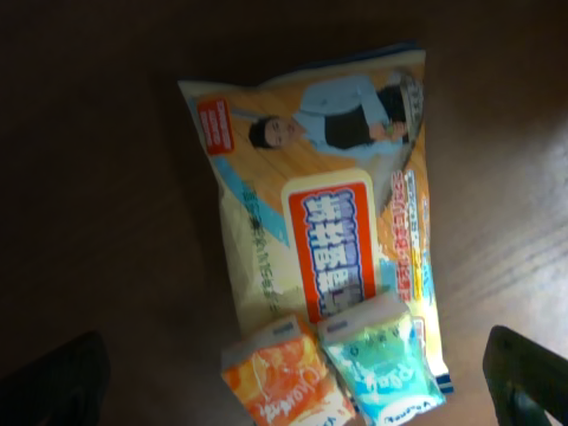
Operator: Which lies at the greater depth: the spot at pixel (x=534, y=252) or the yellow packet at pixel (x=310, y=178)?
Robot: the spot at pixel (x=534, y=252)
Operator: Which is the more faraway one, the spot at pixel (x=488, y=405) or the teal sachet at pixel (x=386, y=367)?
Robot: the spot at pixel (x=488, y=405)
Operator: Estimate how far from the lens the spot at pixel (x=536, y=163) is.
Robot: 24.7 cm
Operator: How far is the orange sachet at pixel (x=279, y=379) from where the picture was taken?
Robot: 21.4 cm
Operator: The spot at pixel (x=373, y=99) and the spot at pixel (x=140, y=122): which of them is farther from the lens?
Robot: the spot at pixel (x=140, y=122)
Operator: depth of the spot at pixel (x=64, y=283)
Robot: 24.8 cm
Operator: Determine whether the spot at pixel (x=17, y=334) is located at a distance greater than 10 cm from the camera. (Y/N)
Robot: Y
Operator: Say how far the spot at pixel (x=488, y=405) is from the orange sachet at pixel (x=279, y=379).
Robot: 17.9 cm
